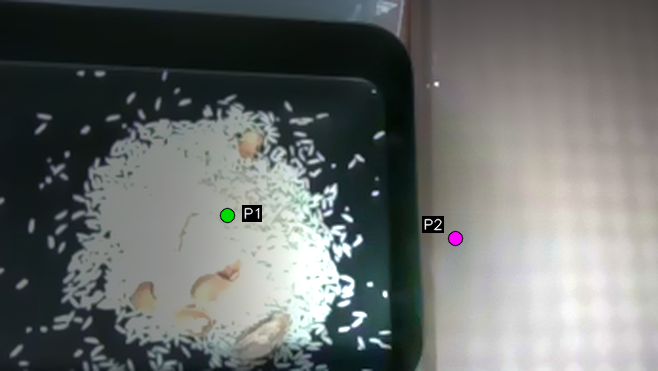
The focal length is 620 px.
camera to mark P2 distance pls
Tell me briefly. 326 mm from the camera.
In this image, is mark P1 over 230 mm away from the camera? yes
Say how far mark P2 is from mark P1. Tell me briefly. 118 mm
